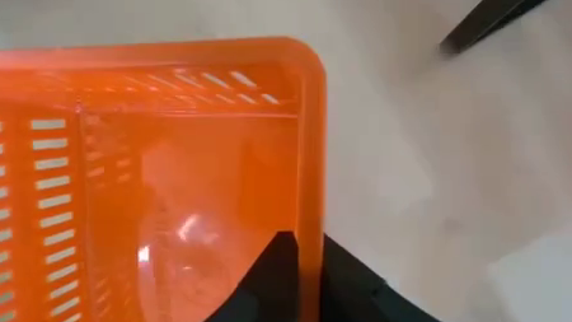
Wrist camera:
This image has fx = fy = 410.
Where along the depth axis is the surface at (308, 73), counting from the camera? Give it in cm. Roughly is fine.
8 cm
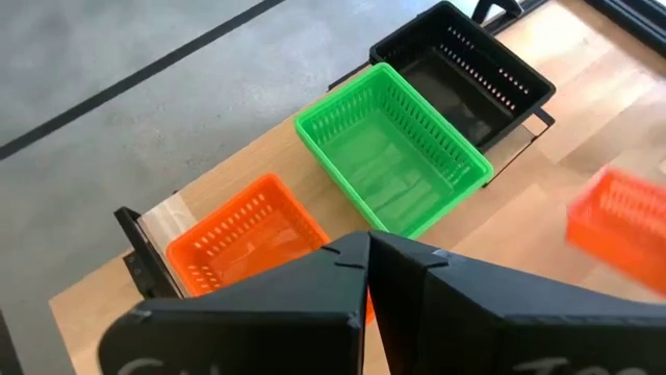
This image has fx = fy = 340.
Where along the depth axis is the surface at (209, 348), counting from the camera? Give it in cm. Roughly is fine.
3 cm
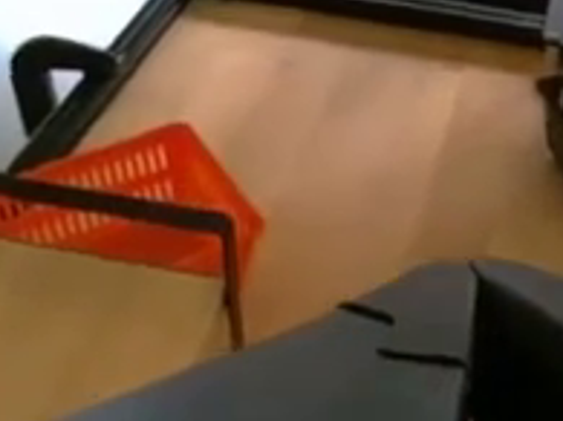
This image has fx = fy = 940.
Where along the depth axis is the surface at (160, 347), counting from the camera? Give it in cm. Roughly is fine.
35 cm
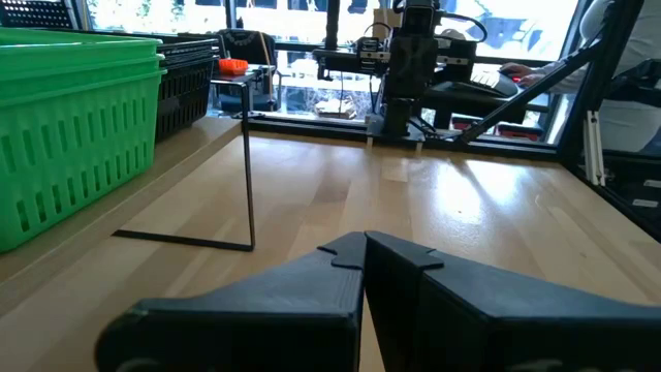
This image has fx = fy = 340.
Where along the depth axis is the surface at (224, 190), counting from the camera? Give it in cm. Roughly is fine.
51 cm
